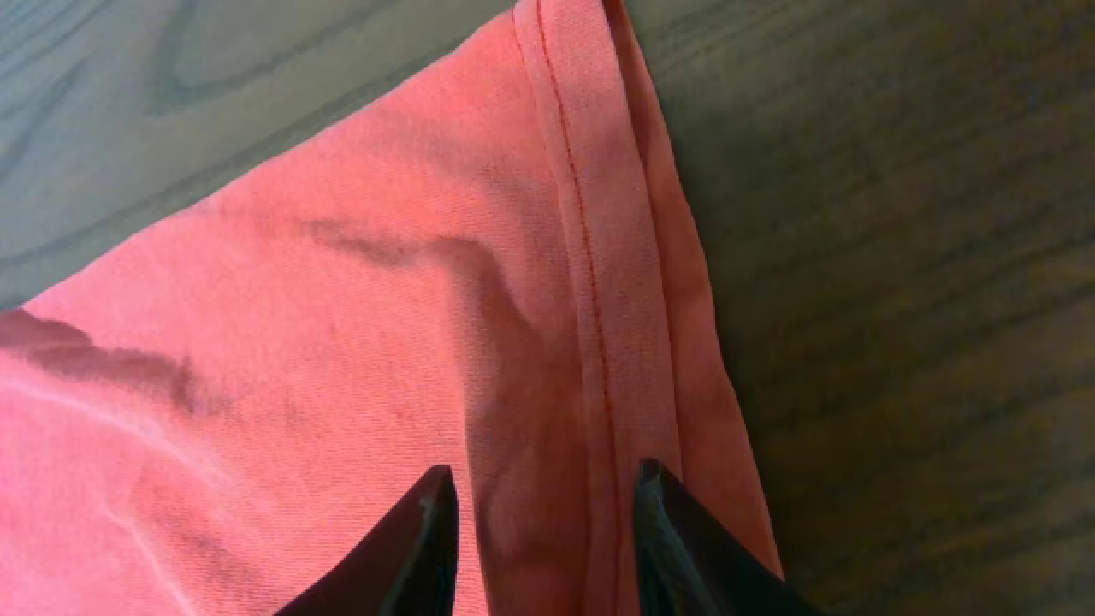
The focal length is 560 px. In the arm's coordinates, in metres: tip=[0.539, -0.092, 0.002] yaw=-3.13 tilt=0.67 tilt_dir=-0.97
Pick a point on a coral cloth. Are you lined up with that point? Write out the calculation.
Coral cloth: pixel (423, 302)
Going straight down, the gripper lands at: (560, 498)
Gap right in the image ≈ -0.032 m
Gap up in the image ≈ 0.037 m
Image right, in the arm's axes = (cos(yaw), sin(yaw)) = (cos(-3.13), sin(-3.13)) = (-1.000, -0.012)
Image up, in the arm's axes = (-sin(yaw), cos(yaw)) = (0.012, -1.000)
Move = gap right × image right + gap up × image up = -0.032 × (-1.000, -0.012) + 0.037 × (0.012, -1.000) = (0.032, -0.037) m
New position = tip + move = (0.539, -0.092) + (0.032, -0.037) = (0.571, -0.129) m
Length of the move = √(0.032² + (-0.037)²) = 0.049 m
Lined up (within 0.02 m)? 0.049 ≥ 0.02, so no
